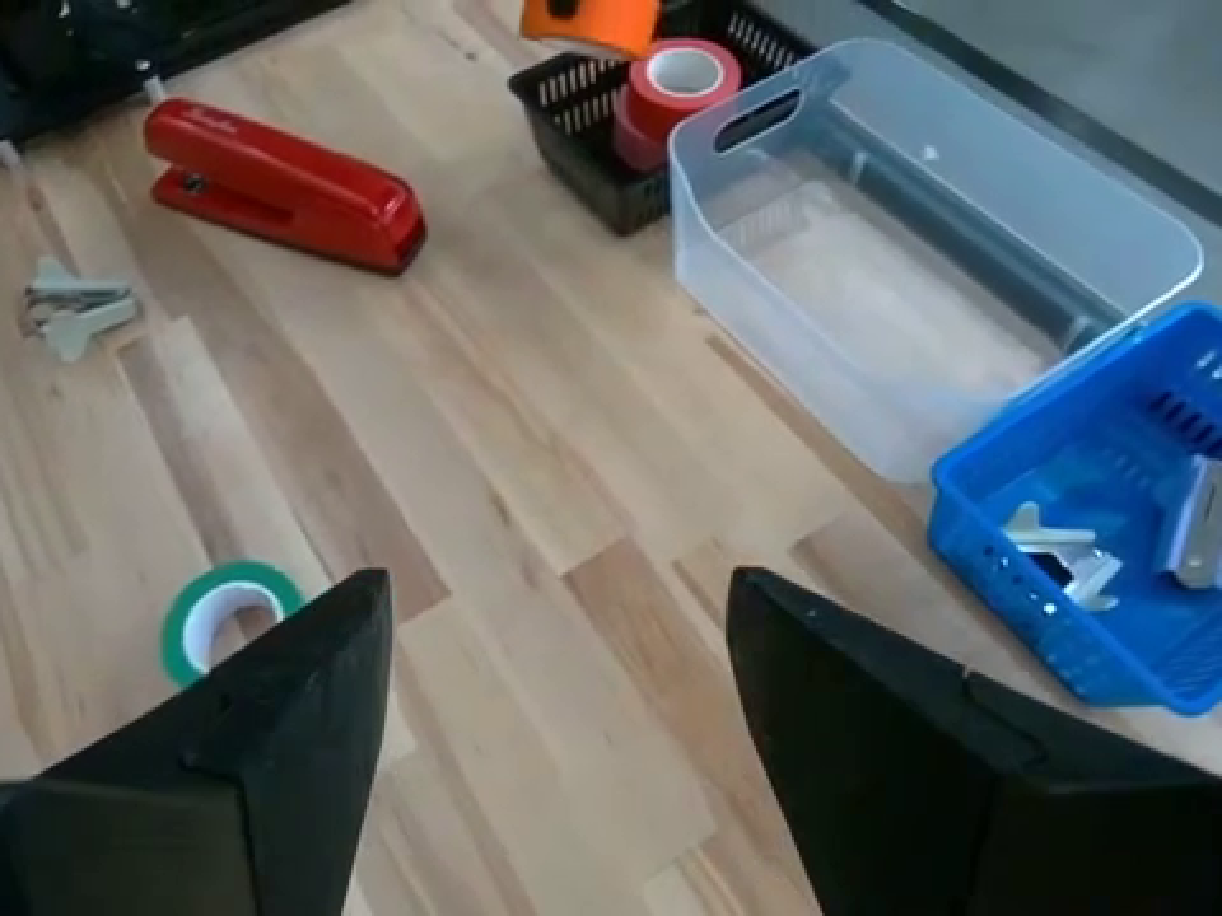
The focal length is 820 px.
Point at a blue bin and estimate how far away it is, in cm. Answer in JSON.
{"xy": [1182, 395], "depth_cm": 35.9}
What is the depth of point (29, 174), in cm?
54.9
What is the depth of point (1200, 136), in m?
1.682
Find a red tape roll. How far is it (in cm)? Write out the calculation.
Location: (686, 77)
Endpoints: (629, 114), (723, 49)
Size in the image = sqrt((723 - 629)**2 + (114 - 49)**2) = 114 px
Real size ~ 6.5 cm
Distance from the camera = focal length * real size / size in the image = 820 * 6.5 / 114 = 46.8 cm
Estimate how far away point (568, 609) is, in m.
0.362
